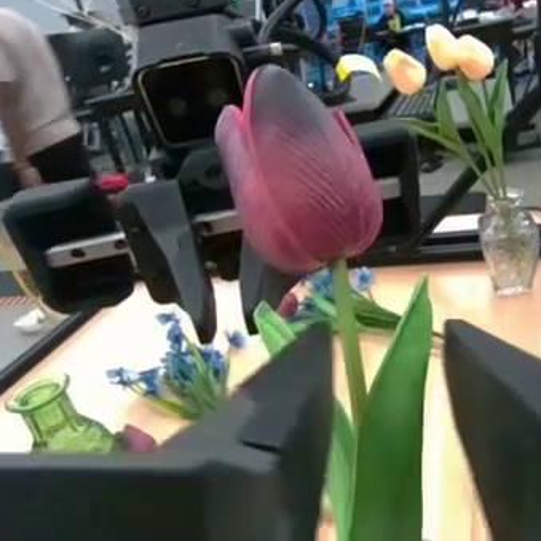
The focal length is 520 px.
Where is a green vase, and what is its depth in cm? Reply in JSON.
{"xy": [67, 431], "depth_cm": 43.9}
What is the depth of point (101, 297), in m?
0.263
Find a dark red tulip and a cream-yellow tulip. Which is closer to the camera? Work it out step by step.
Dark red tulip: at (297, 173), depth ≈ 11.0 cm
Cream-yellow tulip: at (404, 69), depth ≈ 50.4 cm
Depths: 11.0 < 50.4
Answer: dark red tulip
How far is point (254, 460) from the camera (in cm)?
5.4
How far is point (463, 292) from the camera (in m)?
0.700
